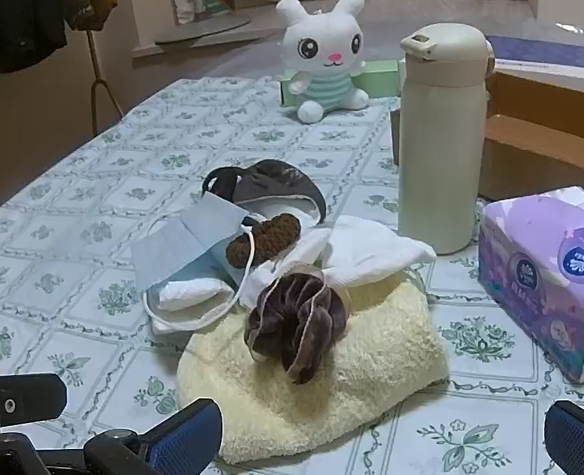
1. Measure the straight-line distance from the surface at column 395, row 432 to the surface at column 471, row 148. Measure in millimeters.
roughly 217 millimetres
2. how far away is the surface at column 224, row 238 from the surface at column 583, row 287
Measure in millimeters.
roughly 225 millimetres
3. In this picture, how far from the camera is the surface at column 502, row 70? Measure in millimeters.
roughly 641 millimetres
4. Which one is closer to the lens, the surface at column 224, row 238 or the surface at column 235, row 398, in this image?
the surface at column 235, row 398
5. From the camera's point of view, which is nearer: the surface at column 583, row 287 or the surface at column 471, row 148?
the surface at column 583, row 287
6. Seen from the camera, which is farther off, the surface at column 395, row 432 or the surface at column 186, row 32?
the surface at column 186, row 32
